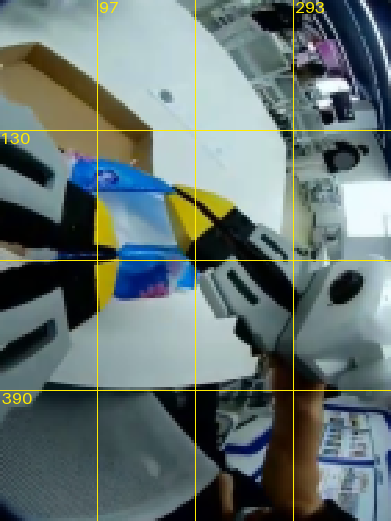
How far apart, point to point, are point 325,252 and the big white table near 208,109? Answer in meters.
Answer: 2.15 m.
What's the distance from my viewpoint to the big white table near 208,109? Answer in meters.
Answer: 0.48 m.
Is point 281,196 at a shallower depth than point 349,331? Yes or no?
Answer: No.
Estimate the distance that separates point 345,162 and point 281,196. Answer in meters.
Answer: 2.79 m.
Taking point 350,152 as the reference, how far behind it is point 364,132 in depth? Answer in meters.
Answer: 1.71 m.
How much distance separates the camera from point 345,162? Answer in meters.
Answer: 2.43 m.
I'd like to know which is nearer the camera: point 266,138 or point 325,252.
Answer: Point 266,138.
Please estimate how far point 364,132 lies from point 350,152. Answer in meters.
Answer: 3.99 m.
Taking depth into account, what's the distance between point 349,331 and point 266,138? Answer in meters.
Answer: 0.95 m.
